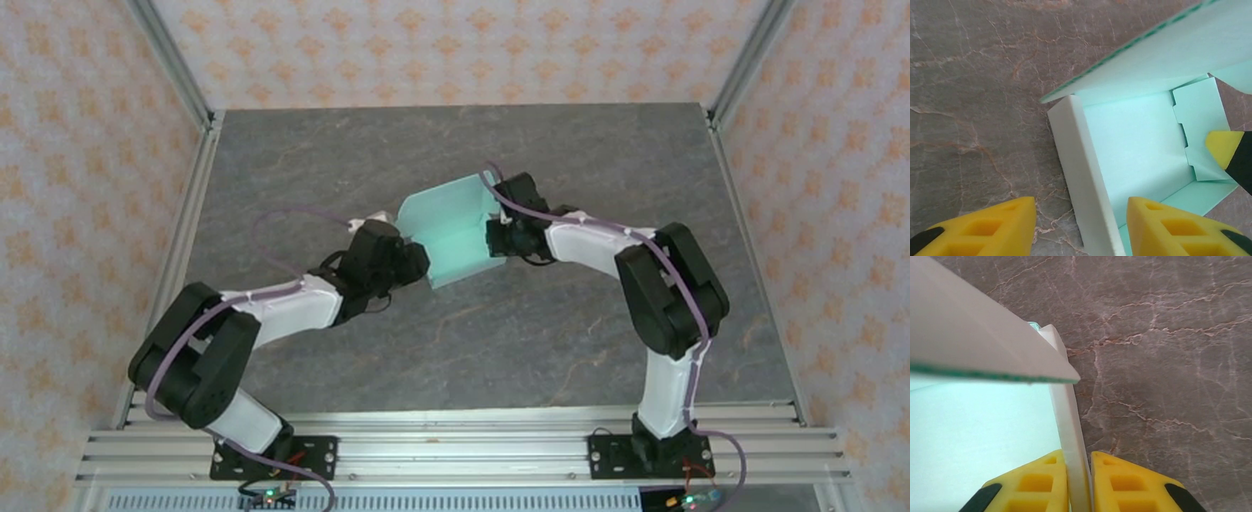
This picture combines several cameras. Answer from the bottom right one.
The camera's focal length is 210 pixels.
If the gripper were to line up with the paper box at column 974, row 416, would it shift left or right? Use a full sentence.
Relative to the end effector, the paper box at column 974, row 416 falls on the left.
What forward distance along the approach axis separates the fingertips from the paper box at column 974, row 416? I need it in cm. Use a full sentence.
Looking down the gripper's axis, the fingertips are behind the paper box at column 974, row 416 by 3.7 centimeters.
